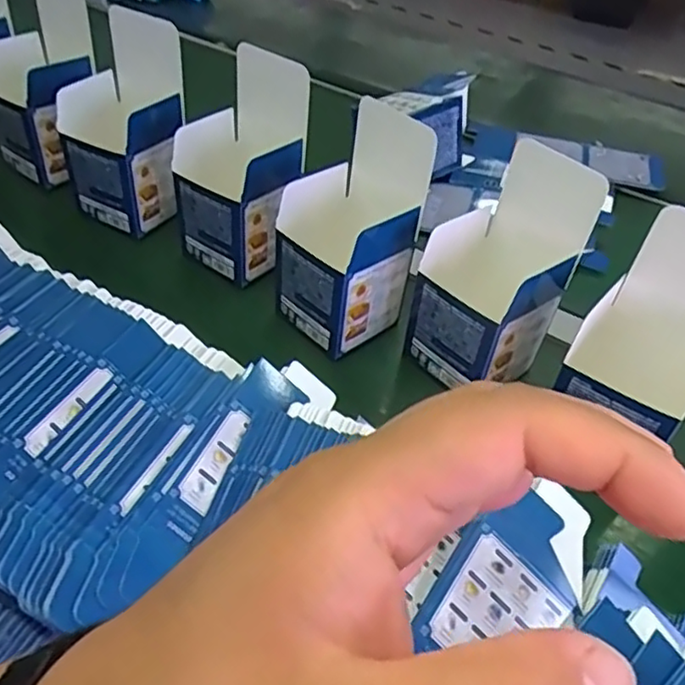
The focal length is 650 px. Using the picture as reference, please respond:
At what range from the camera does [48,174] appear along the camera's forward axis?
0.675 metres

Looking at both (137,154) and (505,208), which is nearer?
(505,208)

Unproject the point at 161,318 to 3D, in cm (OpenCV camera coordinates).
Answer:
(-12.0, -1.6, 42.9)

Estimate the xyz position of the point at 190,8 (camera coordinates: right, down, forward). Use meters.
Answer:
(-0.251, -0.552, 1.068)

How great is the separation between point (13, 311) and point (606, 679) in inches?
14.23

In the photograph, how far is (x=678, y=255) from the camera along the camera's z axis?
43.3cm

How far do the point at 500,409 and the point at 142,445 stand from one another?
27.4 cm

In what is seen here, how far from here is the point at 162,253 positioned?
2.114 feet

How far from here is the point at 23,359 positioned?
36.5 cm

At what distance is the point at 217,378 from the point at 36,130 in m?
0.401

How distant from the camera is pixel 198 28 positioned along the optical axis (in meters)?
1.113

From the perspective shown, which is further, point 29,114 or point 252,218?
point 29,114

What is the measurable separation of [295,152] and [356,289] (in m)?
0.145

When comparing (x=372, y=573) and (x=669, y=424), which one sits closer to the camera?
(x=372, y=573)

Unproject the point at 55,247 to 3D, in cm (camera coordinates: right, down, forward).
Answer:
(-29.8, -9.8, 67.2)

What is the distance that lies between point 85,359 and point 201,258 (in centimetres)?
25.6

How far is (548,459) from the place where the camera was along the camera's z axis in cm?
13.5

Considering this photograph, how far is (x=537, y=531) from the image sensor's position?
365 mm

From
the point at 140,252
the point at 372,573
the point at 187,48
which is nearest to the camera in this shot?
the point at 372,573

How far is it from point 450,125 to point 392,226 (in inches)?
10.58

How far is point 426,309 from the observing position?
511 millimetres

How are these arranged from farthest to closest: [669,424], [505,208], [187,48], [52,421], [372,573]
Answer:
[187,48]
[505,208]
[669,424]
[52,421]
[372,573]

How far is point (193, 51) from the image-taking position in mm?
581
